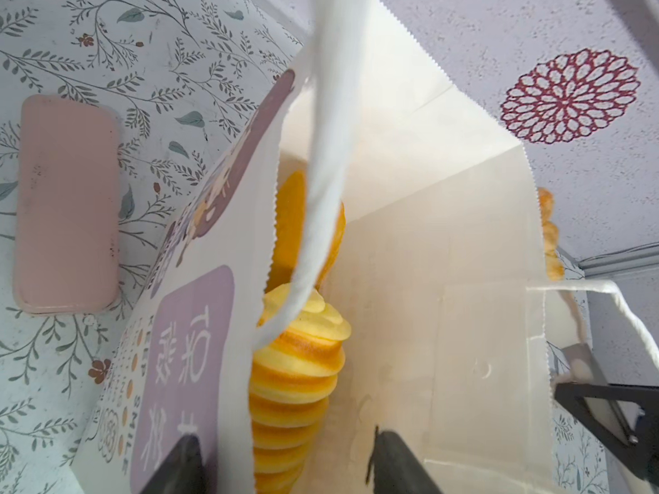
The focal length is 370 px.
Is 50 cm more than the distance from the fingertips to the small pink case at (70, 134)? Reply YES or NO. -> YES
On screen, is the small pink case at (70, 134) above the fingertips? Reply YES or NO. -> YES
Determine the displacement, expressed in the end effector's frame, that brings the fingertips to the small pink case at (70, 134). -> left by 17.7 cm; up by 2.4 cm; forward by 25.0 cm
